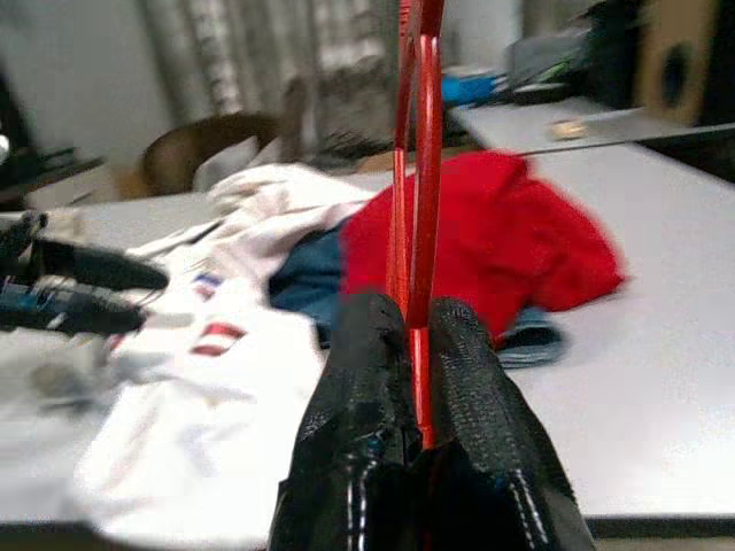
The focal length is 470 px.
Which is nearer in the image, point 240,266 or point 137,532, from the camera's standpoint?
point 137,532

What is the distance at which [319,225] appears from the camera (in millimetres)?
450

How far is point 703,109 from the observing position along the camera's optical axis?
0.807 meters

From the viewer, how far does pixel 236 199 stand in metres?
0.566

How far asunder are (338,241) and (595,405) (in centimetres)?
26.5

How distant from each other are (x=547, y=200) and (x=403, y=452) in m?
0.350

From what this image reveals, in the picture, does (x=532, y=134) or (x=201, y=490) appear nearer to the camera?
(x=201, y=490)

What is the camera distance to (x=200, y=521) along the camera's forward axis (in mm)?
227

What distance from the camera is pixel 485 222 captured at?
0.329 m

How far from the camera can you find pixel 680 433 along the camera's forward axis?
0.812 ft

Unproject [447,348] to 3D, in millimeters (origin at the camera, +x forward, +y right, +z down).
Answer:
(77, 13, 13)

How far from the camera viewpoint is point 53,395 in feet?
1.124

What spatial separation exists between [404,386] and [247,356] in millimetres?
254

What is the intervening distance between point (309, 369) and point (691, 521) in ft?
0.671

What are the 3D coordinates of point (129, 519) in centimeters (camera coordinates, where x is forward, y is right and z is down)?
(23.4, -12.3, 12.7)

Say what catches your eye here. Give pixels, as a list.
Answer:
- red wire (419, 150)

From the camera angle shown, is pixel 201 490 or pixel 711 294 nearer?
pixel 201 490

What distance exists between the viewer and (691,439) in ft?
0.798
